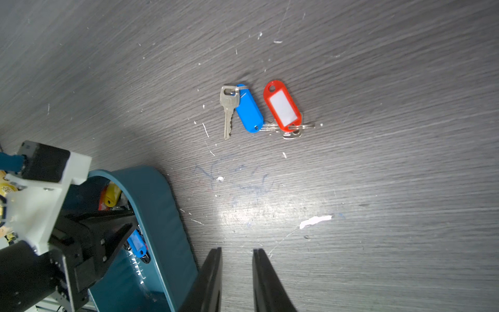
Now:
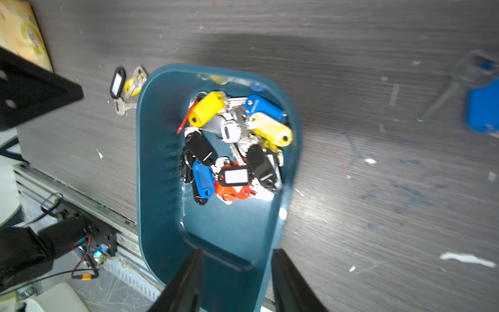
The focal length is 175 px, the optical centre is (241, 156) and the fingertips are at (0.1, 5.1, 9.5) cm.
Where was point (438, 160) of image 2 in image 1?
[252, 158]
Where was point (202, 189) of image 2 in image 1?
[137, 250]
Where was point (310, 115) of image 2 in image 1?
[173, 164]
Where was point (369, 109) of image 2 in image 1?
[199, 145]
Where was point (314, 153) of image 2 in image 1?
[189, 188]
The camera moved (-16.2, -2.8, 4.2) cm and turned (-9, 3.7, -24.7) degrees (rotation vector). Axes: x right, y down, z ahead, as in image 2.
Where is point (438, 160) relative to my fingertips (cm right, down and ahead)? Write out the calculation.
Same point in image 1: (252, 158)
Lens distortion: small
Corrected for the turn = (252, 158) rotated by (9, -3.7, 24.7) degrees = (245, 133)
Disparity in x = 245 - 438 = -193 px
Pixels from centre = 245 - 241 = 4 px
Depth = (focal length × move right - pixels from centre × move ahead) / disparity = (175 × (-16.2) - 4 × 4.2) / (-193) = (-2835 - 16.8) / (-193) = -2851.8 / (-193) = 14.8 cm
Right of the camera = (x - centre x) × depth / focal length = (438 - 241) × 14.8 / 175 = 16.7 cm
Down from the camera = (y - centre y) × depth / focal length = (160 - 156) × 14.8 / 175 = 0.3 cm
Offset = (right, down, depth) - fingertips = (16.7, 0.3, 14.8) - (0.1, 5.1, 9.5) = (16.6, -4.8, 5.3) cm
Between the fingers? no
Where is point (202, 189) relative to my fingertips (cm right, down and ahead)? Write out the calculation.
Same point in image 1: (137, 250)
Lens distortion: small
Corrected for the turn = (137, 250) rotated by (9, -3.7, 24.7) degrees = (102, 169)
Disparity in x = 102 - 202 = -100 px
Pixels from centre = 102 - 241 = -139 px
Depth = (focal length × move right - pixels from centre × move ahead) / disparity = (175 × (-16.2) - (-139) × 4.2) / (-100) = (-2835 - (-583.8)) / (-100) = -2251.2 / (-100) = 22.5 cm
Right of the camera ≈ -5.1 cm
Down from the camera ≈ 3.9 cm
Offset = (right, down, depth) - fingertips = (-5.1, 3.9, 22.5) - (0.1, 5.1, 9.5) = (-5.2, -1.2, 13.0) cm
Between the fingers? no
